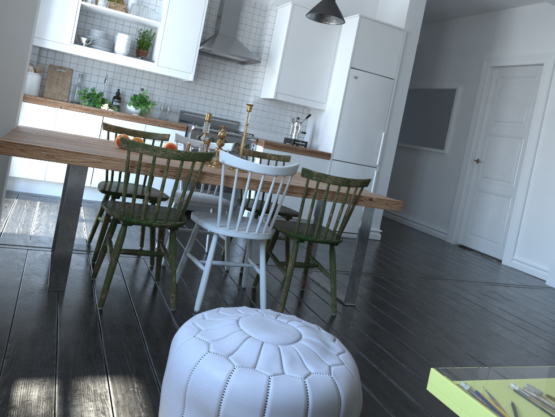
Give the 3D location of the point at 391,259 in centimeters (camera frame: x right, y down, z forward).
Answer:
(110, 48, 489)

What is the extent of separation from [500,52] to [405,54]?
5.20ft

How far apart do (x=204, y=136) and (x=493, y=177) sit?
4460mm

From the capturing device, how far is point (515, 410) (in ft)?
25.0

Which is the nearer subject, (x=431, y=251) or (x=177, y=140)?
(x=177, y=140)

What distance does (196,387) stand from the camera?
1.40 meters

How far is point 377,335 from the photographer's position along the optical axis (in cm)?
285

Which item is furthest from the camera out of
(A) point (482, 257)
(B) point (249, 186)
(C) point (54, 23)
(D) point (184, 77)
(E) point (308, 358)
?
(A) point (482, 257)

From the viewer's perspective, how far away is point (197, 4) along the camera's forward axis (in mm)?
4813

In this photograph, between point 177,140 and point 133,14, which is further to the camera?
point 133,14

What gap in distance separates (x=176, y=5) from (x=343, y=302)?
331 cm

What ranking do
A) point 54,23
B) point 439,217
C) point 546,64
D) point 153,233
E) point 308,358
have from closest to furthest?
point 308,358
point 153,233
point 54,23
point 546,64
point 439,217

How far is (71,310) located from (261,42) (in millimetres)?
4008

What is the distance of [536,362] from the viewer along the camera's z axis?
116 inches

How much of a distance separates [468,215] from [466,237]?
0.91 ft

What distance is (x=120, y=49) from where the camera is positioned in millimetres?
4656

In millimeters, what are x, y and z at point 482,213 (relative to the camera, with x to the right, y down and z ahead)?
(2568, 54, 6318)

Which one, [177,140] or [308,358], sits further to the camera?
[177,140]

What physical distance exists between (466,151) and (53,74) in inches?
199

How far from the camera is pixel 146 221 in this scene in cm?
243

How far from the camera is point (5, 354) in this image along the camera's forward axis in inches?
74.5

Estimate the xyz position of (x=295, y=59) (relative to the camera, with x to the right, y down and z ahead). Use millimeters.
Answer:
(189, -1590, 5204)

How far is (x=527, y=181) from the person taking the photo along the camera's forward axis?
5664 millimetres
